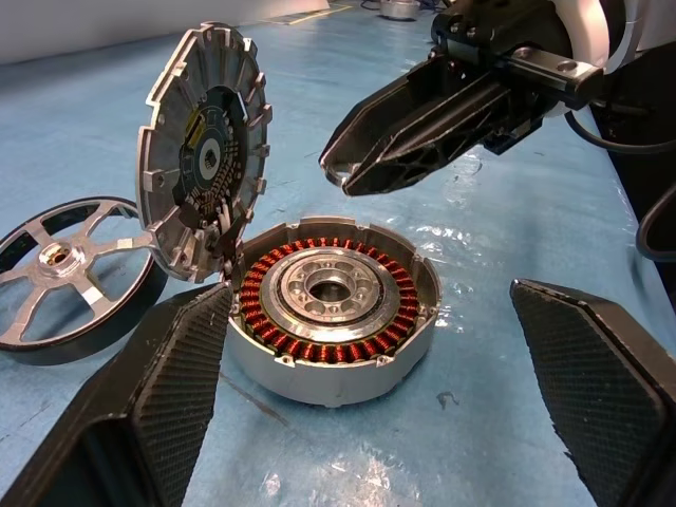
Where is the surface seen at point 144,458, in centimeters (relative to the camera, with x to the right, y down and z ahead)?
(-2.9, 3.0, 6.2)

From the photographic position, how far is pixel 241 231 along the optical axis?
181mm

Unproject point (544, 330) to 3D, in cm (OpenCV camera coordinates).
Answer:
(4.4, 1.5, 8.7)

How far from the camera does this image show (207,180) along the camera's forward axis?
0.153 metres

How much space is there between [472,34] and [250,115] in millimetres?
90

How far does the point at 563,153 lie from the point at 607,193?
0.075 m

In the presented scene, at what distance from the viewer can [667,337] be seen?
0.206 meters

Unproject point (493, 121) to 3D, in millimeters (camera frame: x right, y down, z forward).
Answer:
(58, -51, 153)

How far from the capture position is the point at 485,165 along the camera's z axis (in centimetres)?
34.9

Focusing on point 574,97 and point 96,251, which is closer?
point 574,97

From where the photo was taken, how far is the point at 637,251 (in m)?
0.264

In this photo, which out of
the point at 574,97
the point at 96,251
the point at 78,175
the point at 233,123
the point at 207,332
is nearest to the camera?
the point at 207,332

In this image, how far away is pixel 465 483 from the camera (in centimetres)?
14.3

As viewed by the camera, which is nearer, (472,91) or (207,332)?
(207,332)

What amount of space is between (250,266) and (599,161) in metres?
0.344

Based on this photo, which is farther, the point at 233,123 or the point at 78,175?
the point at 78,175

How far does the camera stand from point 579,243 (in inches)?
10.41

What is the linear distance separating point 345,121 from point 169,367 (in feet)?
0.402

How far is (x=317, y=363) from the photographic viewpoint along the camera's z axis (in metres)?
0.141

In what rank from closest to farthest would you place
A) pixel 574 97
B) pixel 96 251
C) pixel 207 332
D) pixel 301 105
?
pixel 207 332 → pixel 574 97 → pixel 96 251 → pixel 301 105

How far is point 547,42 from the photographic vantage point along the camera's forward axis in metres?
0.155

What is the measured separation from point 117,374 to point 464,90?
0.461 ft

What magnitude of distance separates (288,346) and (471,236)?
157 mm
